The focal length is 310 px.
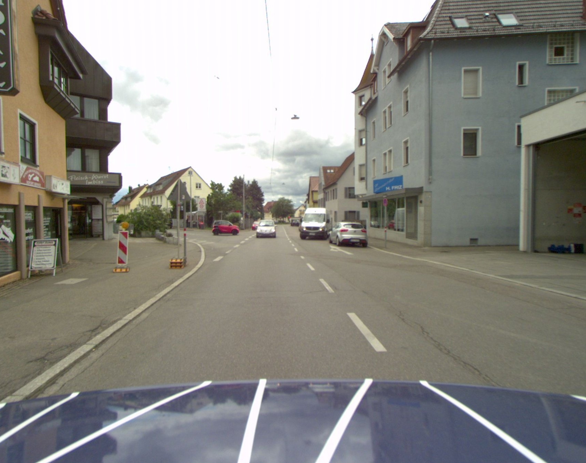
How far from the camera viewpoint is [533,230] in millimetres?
14090

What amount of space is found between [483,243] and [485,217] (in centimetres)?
133

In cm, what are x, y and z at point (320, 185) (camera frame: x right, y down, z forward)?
(486, -901, 6227)

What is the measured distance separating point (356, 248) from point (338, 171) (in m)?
35.3

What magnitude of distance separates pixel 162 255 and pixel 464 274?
12759 mm

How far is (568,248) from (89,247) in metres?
21.8

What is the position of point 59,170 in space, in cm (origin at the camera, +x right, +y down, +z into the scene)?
(-855, -220, 1053)

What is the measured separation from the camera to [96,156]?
1684 cm

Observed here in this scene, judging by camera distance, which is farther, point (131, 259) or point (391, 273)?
point (131, 259)

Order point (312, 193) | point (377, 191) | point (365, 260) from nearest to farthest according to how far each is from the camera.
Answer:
1. point (365, 260)
2. point (377, 191)
3. point (312, 193)

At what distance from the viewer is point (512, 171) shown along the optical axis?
17.2 meters

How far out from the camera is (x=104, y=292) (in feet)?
22.8

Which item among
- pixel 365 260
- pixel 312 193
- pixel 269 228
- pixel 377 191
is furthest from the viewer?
pixel 312 193

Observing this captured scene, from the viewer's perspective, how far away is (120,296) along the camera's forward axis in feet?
21.9

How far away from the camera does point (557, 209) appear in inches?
560

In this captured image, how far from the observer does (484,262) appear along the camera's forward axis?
40.2 ft

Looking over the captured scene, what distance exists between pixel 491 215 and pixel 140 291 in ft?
56.6

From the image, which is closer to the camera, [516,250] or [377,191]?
[516,250]

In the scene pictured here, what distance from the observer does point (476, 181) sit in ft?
56.4

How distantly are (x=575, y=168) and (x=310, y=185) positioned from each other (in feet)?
215

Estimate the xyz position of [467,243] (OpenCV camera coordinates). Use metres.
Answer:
(8.89, 0.58, 17.28)

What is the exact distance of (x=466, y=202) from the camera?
1719cm

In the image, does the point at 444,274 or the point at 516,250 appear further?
the point at 516,250
